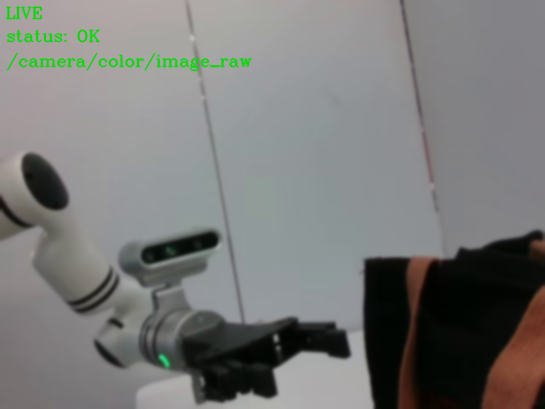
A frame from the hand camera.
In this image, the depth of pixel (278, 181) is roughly 89 centimetres.
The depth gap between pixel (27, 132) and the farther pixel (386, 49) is 13 centimetres.
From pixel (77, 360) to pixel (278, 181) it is 43 centimetres.
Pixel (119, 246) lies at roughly 83 centimetres from the camera.
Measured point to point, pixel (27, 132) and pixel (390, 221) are 62 centimetres apart.
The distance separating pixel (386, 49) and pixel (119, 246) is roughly 57 centimetres.
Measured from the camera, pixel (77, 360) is 81 centimetres away.
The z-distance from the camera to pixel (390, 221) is 95 centimetres.
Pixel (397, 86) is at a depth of 93 centimetres.
